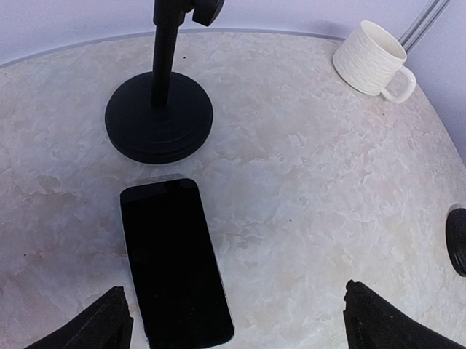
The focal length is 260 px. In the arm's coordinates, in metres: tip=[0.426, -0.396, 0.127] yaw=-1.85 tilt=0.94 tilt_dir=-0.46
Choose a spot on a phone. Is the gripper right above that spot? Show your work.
Phone: pixel (182, 299)
Going straight down, the gripper lands at: (205, 298)
Gap right in the picture ≈ -0.018 m
Gap up in the picture ≈ -0.001 m
Picture right, in the arm's axes = (cos(yaw), sin(yaw)) = (cos(-1.85), sin(-1.85)) = (-0.276, -0.961)
Picture up, in the arm's axes = (-sin(yaw), cos(yaw)) = (0.961, -0.276)
Move = gap right · picture right + gap up · picture up = -0.018 · (-0.276, -0.961) + (-0.001) · (0.961, -0.276) = (0.004, 0.018) m
Goal = tip + move = (0.426, -0.396) + (0.004, 0.018) = (0.430, -0.378) m
Distance to move = √(0.004² + 0.018²) = 0.018 m
Lined up (within 0.02 m)? 0.018 < 0.02, so yes
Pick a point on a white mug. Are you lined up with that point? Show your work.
White mug: pixel (369, 57)
Going straight down, the gripper lands at: (205, 298)
Gap right in the picture ≈ 0.213 m
Gap up in the picture ≈ 0.285 m
Picture right, in the arm's axes = (cos(yaw), sin(yaw)) = (cos(-1.85), sin(-1.85)) = (-0.276, -0.961)
Picture up, in the arm's axes = (-sin(yaw), cos(yaw)) = (0.961, -0.276)
Move = gap right · picture right + gap up · picture up = 0.213 · (-0.276, -0.961) + 0.285 · (0.961, -0.276) = (0.215, -0.283) m
Goal = tip + move = (0.426, -0.396) + (0.215, -0.283) = (0.641, -0.679) m
Distance to move = √(0.215² + (-0.283)²) = 0.355 m
Lined up (within 0.02 m)? 0.355 ≥ 0.02, so no
